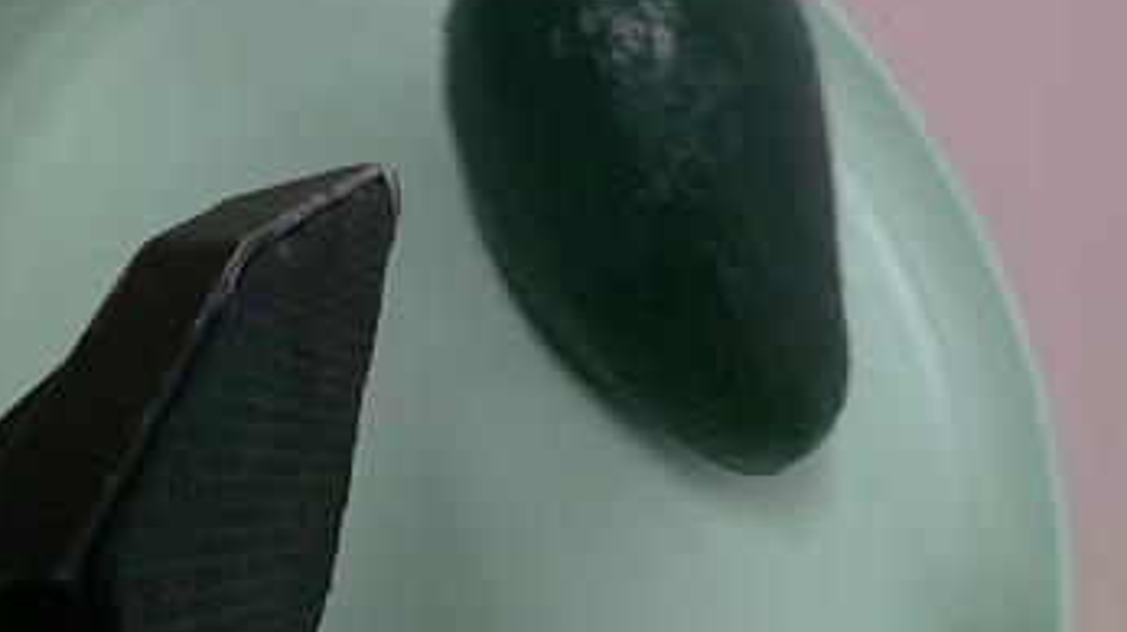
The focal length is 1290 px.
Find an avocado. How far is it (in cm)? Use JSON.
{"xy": [649, 171], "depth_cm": 17.0}
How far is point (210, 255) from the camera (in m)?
0.074
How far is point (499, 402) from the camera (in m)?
0.179
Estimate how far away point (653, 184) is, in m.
0.170
